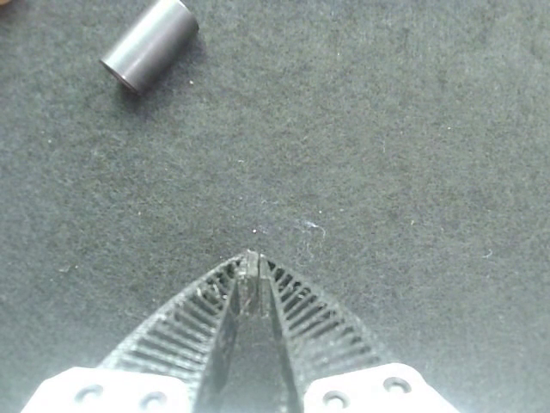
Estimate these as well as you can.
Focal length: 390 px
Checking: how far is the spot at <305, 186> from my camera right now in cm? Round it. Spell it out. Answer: fourteen centimetres
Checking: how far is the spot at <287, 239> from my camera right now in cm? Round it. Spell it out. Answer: fourteen centimetres
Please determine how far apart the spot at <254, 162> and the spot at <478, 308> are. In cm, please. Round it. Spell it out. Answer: ten centimetres
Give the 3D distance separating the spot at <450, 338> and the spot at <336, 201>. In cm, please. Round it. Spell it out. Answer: six centimetres
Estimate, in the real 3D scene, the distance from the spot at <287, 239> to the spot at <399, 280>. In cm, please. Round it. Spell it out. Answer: four centimetres
